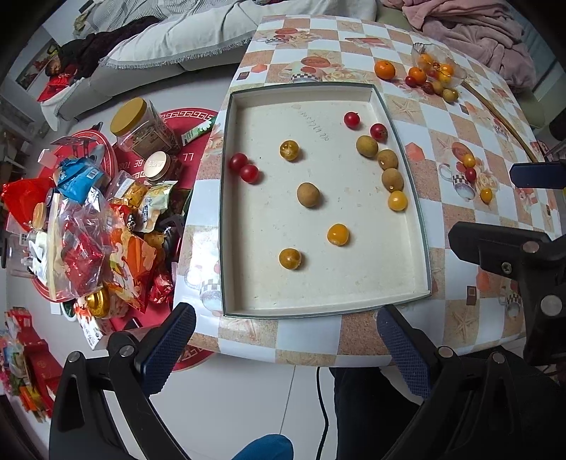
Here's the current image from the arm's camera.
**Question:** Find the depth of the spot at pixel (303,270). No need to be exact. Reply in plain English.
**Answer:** Along the camera's viewing axis, the spot at pixel (303,270) is 23 centimeters out.

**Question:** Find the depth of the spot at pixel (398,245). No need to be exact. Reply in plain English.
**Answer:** Along the camera's viewing axis, the spot at pixel (398,245) is 23 centimeters out.

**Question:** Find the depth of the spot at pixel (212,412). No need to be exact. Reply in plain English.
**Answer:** Along the camera's viewing axis, the spot at pixel (212,412) is 72 centimeters out.

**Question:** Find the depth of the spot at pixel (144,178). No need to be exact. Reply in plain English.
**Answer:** Along the camera's viewing axis, the spot at pixel (144,178) is 50 centimeters out.

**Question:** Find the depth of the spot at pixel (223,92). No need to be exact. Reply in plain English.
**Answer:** Along the camera's viewing axis, the spot at pixel (223,92) is 99 centimeters out.

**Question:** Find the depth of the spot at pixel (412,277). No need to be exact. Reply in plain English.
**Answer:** Along the camera's viewing axis, the spot at pixel (412,277) is 22 centimeters out.

